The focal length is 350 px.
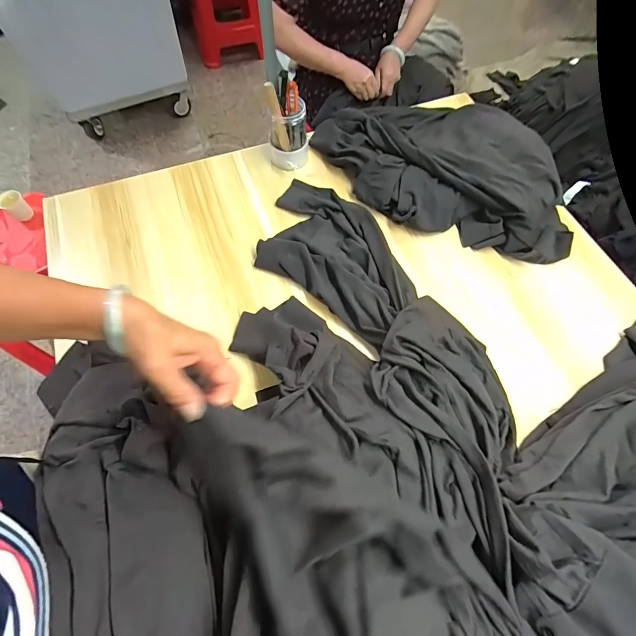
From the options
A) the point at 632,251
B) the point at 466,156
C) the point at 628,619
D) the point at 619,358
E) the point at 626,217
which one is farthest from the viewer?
the point at 626,217

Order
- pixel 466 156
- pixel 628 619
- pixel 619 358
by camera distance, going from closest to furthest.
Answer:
pixel 628 619 < pixel 619 358 < pixel 466 156

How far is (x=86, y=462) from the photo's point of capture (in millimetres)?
411

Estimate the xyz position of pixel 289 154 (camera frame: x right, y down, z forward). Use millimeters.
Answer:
(-59, -337, 720)

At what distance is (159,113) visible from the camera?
68.91 inches

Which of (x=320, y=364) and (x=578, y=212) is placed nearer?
(x=320, y=364)

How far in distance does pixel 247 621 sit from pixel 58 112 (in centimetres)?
222.6

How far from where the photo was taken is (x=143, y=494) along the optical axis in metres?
0.39

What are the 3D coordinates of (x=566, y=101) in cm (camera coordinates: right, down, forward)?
(102.9, -89.5, 144.7)

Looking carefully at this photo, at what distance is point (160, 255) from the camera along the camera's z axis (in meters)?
0.72

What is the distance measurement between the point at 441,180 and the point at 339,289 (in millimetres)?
299

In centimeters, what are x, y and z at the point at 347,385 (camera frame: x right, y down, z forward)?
(4.4, 10.0, 51.8)

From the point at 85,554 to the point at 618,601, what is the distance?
0.55m

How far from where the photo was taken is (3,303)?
30.9 cm

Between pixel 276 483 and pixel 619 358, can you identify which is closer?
pixel 276 483

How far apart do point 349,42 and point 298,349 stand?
0.95 meters

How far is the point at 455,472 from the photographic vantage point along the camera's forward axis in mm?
451

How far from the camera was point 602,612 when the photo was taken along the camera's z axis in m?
0.37

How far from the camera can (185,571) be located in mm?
360

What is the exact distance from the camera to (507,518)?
409mm

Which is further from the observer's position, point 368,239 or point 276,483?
point 368,239

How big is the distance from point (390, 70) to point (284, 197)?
1.895ft

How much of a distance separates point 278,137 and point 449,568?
2.563 feet
